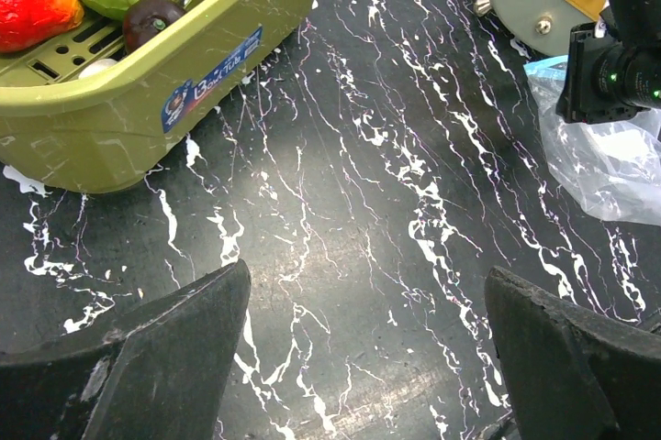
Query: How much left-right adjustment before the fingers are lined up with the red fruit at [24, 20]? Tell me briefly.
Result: Should be 10.1 inches to the left.
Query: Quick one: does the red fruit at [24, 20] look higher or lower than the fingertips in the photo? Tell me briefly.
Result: The red fruit at [24, 20] is higher in the photo.
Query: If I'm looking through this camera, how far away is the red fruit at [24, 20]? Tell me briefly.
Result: It's about 11.5 inches away.
